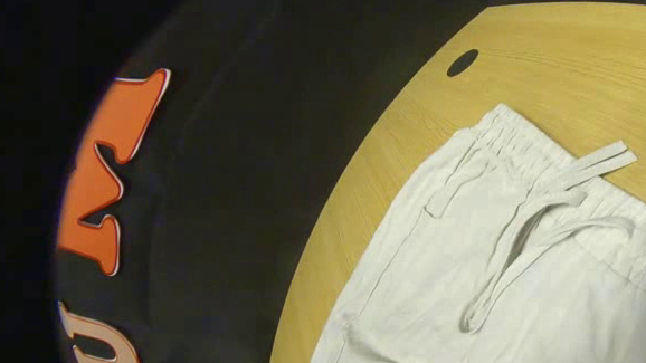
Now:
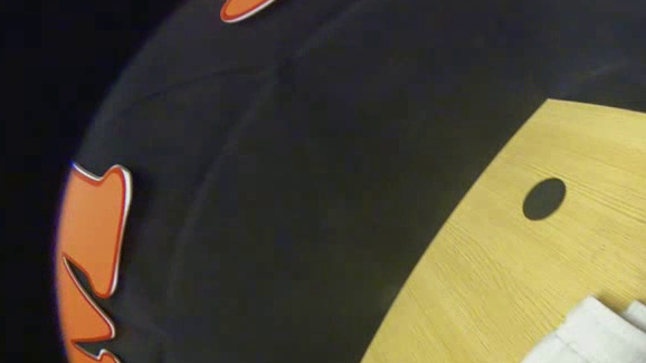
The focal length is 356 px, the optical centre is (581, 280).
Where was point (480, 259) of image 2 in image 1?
[414, 112]
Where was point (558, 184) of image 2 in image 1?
[474, 52]
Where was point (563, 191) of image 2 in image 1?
[477, 55]
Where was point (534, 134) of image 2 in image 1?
[473, 29]
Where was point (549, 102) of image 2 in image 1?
[487, 9]
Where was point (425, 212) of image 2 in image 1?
[380, 89]
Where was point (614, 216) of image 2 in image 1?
[505, 61]
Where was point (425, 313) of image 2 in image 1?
[370, 161]
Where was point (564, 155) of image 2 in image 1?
[487, 37]
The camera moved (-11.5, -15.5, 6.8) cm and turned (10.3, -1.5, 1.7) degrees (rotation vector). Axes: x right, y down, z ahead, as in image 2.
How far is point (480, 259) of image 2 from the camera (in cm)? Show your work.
Match in image 1: (414, 112)
Lens distortion: too large to triangulate
Estimated depth ≈ 38.4 cm
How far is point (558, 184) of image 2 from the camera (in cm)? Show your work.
Match in image 1: (474, 52)
Lens distortion: too large to triangulate
Estimated depth ≈ 36.7 cm
